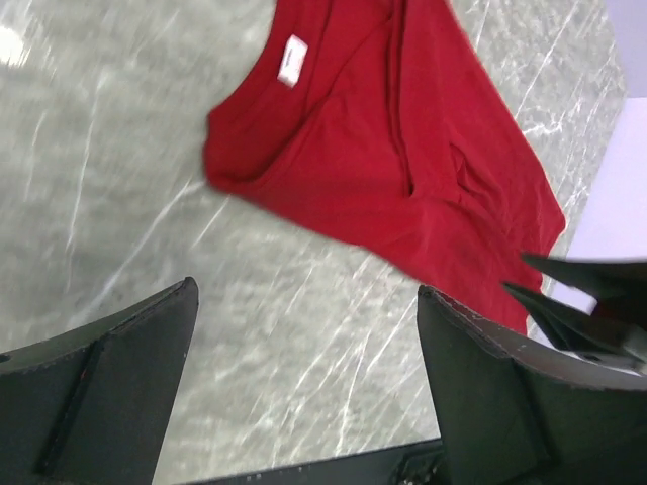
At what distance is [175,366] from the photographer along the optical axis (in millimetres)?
129

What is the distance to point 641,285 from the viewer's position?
11.51 inches

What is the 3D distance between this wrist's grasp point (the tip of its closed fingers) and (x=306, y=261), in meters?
0.185

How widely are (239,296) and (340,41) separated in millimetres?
204

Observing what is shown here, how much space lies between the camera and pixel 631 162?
29.86 inches

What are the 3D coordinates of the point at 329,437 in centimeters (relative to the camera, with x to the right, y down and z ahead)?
(0.7, 20.4, 41.8)

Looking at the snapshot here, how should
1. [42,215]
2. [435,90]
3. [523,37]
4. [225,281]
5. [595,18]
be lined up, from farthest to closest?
[595,18], [523,37], [435,90], [225,281], [42,215]

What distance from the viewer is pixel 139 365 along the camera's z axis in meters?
0.103

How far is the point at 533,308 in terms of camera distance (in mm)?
350

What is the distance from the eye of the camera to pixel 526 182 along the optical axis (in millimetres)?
548

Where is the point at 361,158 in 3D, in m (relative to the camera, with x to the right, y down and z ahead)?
(0.030, -0.067, 0.305)

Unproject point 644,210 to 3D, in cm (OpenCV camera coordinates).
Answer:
(59.6, -6.4, 72.3)

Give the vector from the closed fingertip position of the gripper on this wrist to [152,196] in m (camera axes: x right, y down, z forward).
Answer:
(-0.097, -0.047, 0.090)

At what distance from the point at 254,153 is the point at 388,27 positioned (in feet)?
0.512

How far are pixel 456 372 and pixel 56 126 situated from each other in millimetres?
218

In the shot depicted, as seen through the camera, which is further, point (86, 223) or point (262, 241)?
point (262, 241)

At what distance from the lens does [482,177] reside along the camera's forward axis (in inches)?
17.92

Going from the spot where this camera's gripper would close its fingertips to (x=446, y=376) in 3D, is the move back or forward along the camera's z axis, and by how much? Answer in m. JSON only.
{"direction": "back", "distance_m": 0.034}

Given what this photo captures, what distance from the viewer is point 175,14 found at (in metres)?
0.222

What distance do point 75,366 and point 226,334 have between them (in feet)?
0.750

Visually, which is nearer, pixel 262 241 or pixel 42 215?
pixel 42 215

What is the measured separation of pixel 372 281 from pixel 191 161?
21.7cm

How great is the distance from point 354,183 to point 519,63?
0.318 metres

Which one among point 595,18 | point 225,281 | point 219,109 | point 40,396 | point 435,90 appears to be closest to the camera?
point 40,396

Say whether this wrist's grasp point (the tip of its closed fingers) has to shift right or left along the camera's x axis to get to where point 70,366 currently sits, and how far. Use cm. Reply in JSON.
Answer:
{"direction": "left", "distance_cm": 4.3}

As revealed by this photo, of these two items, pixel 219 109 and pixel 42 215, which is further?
pixel 219 109

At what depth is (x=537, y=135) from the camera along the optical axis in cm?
55.5
